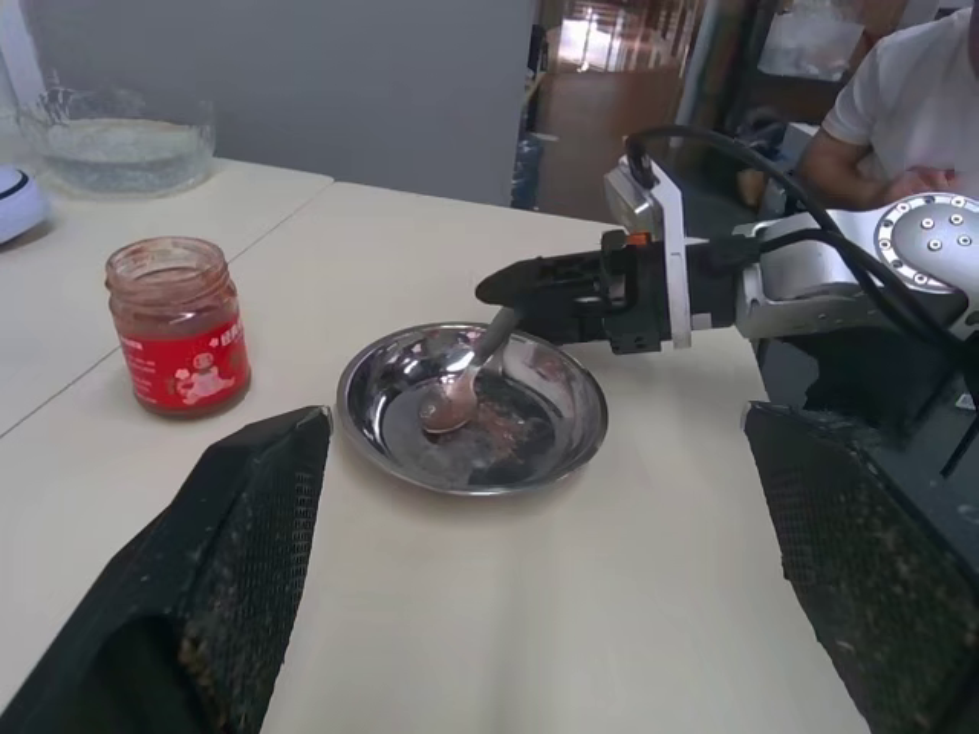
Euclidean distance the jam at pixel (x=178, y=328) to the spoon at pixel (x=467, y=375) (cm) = 14.9
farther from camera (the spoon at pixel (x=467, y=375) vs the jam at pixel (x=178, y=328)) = spoon
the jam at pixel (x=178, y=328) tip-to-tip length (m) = 0.089
